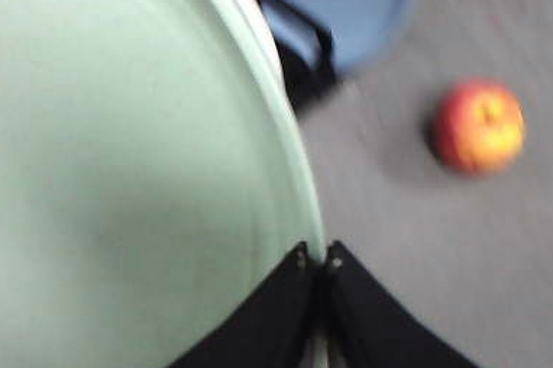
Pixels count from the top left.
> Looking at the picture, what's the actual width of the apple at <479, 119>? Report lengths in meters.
My estimate is 0.074 meters.
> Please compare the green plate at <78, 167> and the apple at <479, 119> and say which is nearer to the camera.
The green plate is the nearer one.
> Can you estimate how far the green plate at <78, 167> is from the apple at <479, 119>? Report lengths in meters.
Approximately 0.427 meters.
